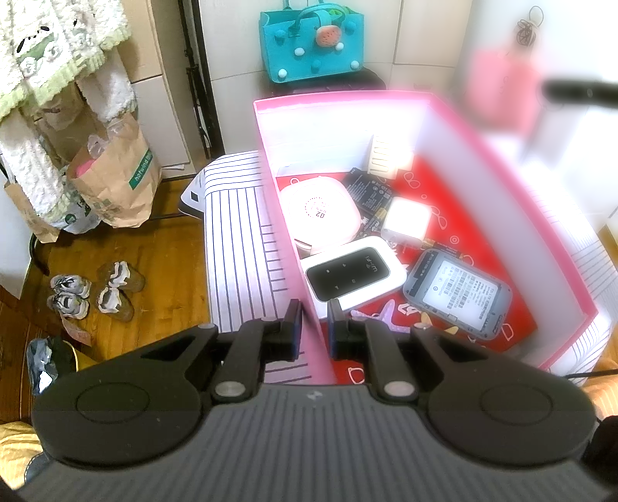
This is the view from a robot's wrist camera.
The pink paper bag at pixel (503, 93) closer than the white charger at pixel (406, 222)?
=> No
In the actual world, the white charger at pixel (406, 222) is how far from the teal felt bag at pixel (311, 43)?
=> 0.683 m
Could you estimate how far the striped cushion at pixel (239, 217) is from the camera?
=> 0.305 m
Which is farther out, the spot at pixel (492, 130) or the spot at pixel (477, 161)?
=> The spot at pixel (492, 130)
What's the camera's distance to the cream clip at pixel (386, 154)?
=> 0.304 m
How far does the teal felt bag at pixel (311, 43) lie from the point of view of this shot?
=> 0.680 m
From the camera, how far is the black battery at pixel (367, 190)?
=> 0.312 m
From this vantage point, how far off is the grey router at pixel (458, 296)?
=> 0.228 m
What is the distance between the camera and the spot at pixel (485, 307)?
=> 0.215 m
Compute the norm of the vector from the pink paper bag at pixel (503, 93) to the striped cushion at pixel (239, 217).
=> 1.016 m
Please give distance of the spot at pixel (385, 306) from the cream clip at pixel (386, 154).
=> 0.167 m
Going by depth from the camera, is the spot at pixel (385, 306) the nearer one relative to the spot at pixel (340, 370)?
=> No
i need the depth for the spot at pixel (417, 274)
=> 0.246 m
